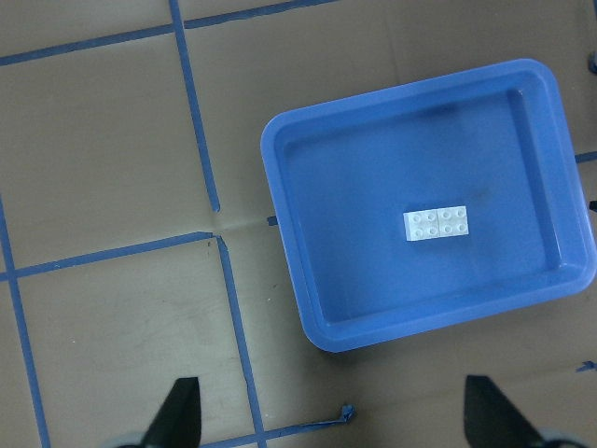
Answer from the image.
depth to the spot at 183,343 (cm)	49
camera-to-spot at 249,152 distance (cm)	50
distance camera to the spot at 191,154 (cm)	50
the spot at 171,154 z-depth (cm)	50
distance from the spot at 191,154 to the spot at 93,168 (cm)	11
